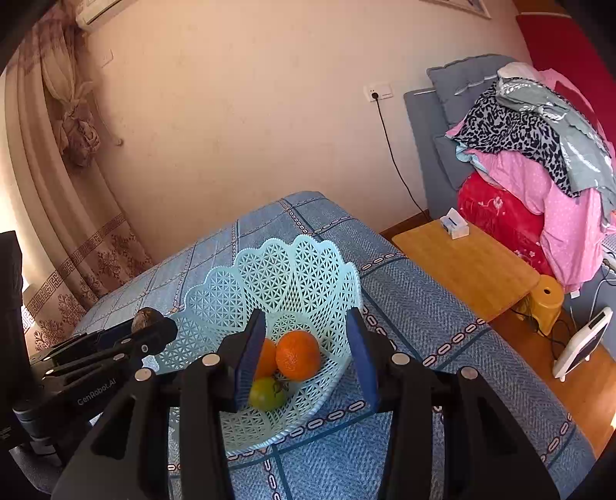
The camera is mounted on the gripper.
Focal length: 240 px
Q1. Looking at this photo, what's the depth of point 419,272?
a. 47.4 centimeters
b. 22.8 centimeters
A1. b

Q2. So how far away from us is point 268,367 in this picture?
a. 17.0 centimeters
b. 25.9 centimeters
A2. a

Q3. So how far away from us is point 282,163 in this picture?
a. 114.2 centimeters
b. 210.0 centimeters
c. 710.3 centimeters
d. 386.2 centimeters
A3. a

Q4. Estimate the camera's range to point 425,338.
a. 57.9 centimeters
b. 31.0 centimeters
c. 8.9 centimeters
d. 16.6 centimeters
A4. d

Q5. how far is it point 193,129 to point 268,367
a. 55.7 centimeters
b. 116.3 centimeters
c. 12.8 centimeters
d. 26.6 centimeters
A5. b

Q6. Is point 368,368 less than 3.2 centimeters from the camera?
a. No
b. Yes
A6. a

